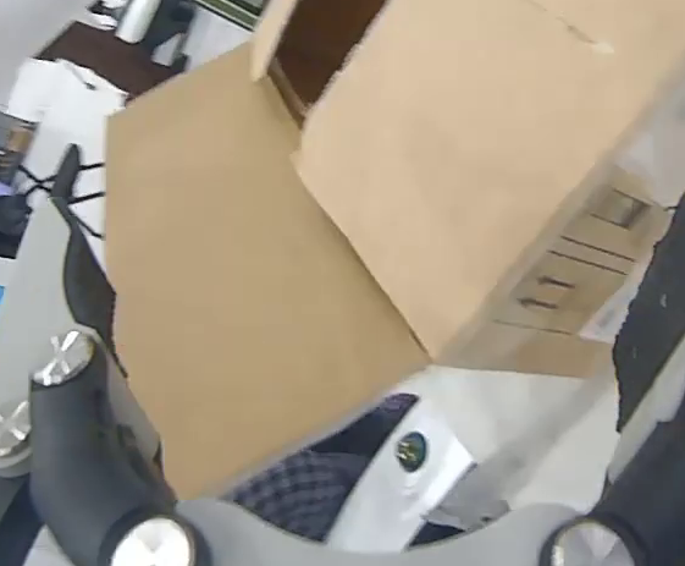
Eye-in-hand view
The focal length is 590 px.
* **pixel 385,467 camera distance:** 79 cm.
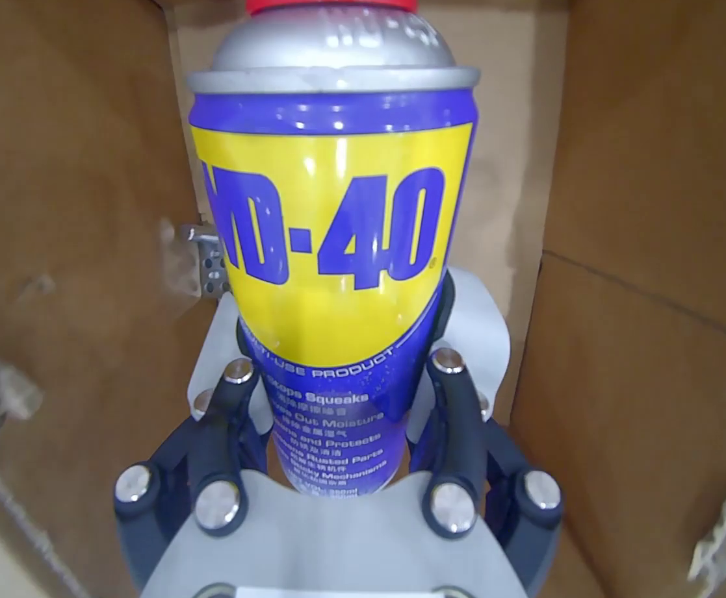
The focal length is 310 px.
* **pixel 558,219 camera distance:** 18 cm.
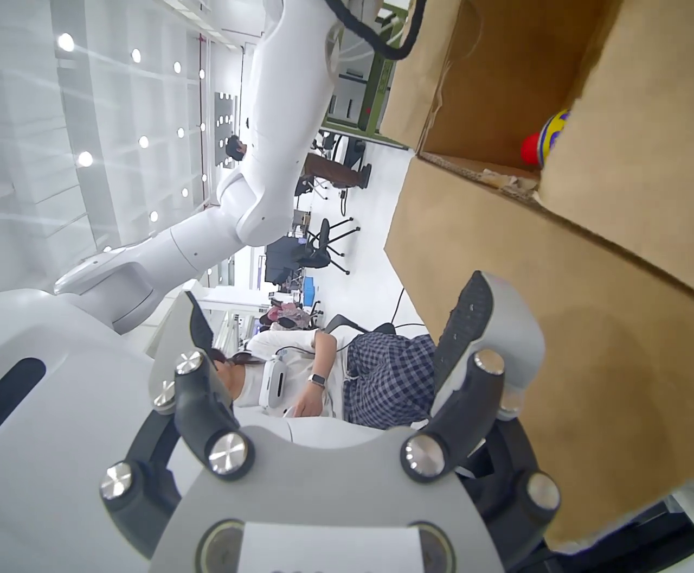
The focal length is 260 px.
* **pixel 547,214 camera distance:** 13 cm.
